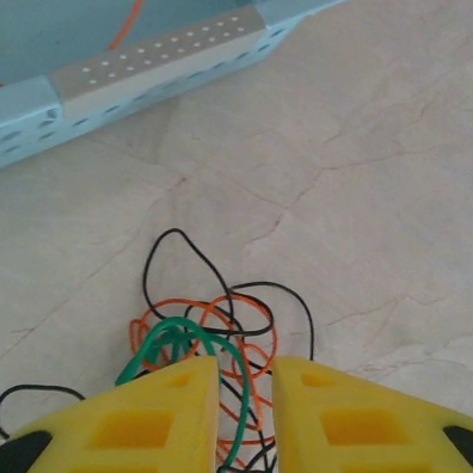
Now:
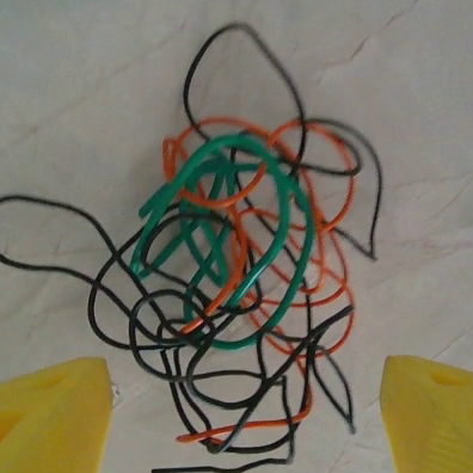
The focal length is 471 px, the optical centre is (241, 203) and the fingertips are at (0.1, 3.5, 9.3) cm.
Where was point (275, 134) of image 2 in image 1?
[212, 304]
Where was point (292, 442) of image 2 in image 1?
out of view
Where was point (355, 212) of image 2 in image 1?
[296, 353]
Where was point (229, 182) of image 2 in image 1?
[184, 347]
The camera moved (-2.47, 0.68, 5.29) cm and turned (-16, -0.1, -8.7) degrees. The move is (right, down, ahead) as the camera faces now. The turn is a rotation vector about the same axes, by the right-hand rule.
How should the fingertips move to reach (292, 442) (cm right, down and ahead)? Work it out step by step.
Same point in image 1: out of view, so can't triangulate
Depth by eye ≈ 18.1 cm
Right of the camera = (x - centre x) * depth / focal length = (292 - 241) * 18.1 / 471 = 2.0 cm
Down from the camera = (y - centre y) * depth / focal length = (442 - 203) * 18.1 / 471 = 9.2 cm
Offset = (right, down, depth) - fingertips = (2.0, 9.2, 18.1) - (0.1, 3.5, 9.3) = (1.9, 5.7, 8.8) cm
Is that point where the fingertips would close? no
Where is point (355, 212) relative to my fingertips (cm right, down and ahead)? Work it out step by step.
Same point in image 1: (296, 353)
Lens distortion: small
With the camera's turn undone = (296, 353) rotated by (16, 0.1, 8.7) degrees = (282, 223)
Parallax in x = 282 - 355 = -73 px
Pixels from centre = 282 - 241 = 41 px
Depth = (focal length * move right - pixels from centre * move ahead) / parallax = (471 * (-2.47) - 41 * 5.29) / (-73) = (-1163.37 - 216.89) / (-73) = -1380.26 / (-73) = 18.9 cm
Right of the camera = (x - centre x) * depth / focal length = (355 - 241) * 18.9 / 471 = 4.6 cm
Down from the camera = (y - centre y) * depth / focal length = (212 - 203) * 18.9 / 471 = 0.4 cm
Offset = (right, down, depth) - fingertips = (4.6, 0.4, 18.9) - (0.1, 3.5, 9.3) = (4.5, -3.1, 9.6) cm
Is that point where the fingertips would close? no
